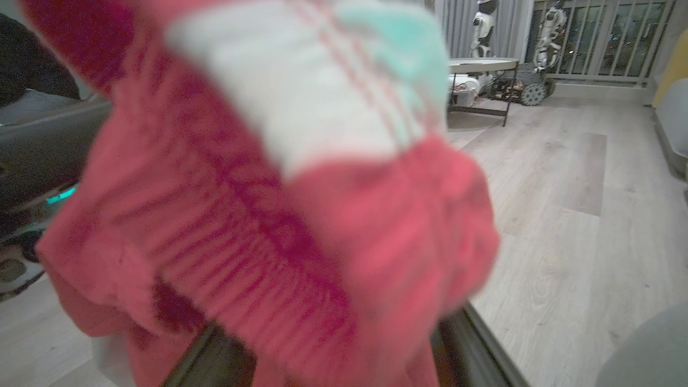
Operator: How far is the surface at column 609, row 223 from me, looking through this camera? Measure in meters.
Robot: 0.94 meters
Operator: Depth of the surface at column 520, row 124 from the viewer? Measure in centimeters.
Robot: 206 centimeters
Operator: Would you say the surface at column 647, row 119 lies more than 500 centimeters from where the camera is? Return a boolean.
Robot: false
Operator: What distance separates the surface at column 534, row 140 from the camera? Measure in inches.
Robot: 69 inches
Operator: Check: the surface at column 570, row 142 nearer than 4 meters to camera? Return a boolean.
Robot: true
